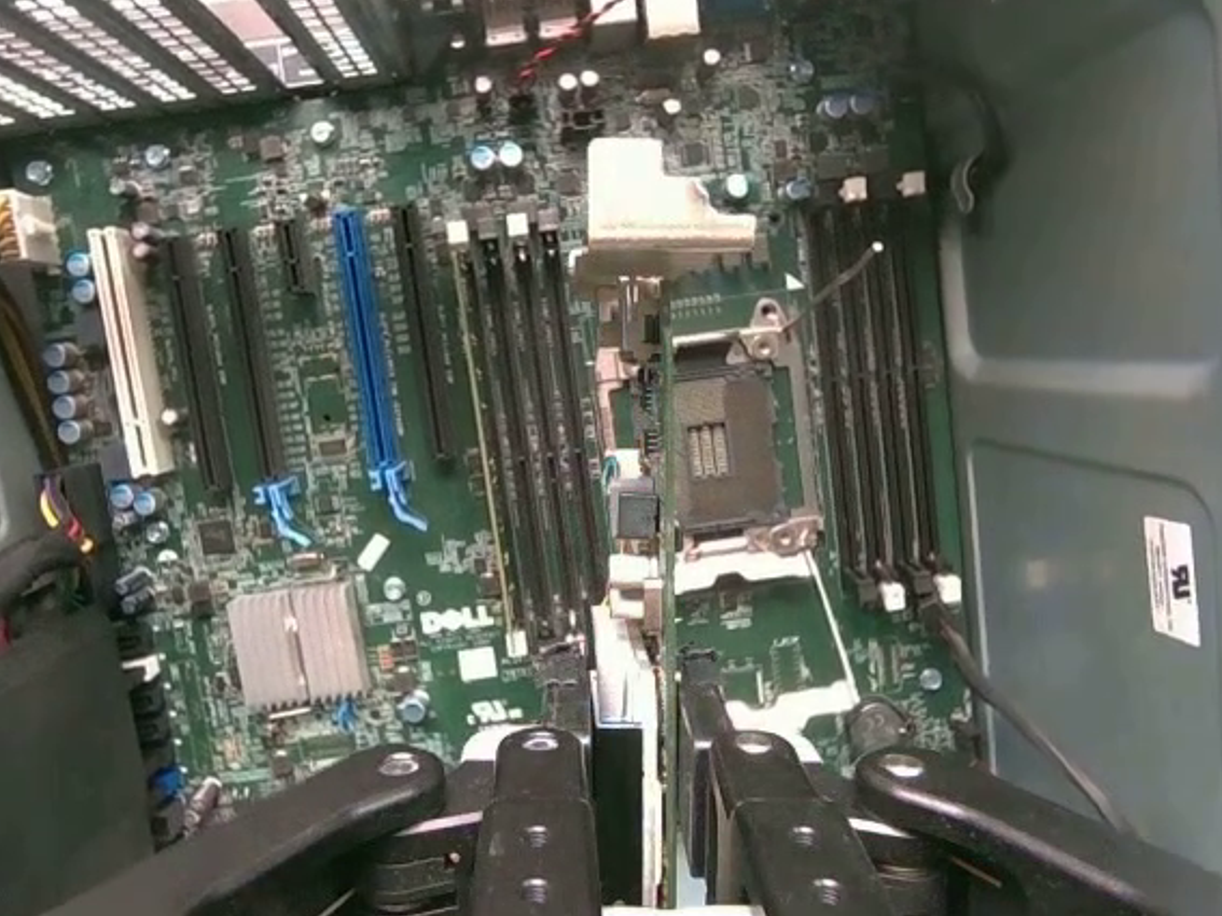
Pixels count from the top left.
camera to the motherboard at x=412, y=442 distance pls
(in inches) 12.1 inches
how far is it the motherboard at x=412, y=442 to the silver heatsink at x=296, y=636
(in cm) 8.2 centimeters
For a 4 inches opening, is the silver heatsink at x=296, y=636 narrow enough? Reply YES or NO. YES
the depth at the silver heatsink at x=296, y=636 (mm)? 305 millimeters
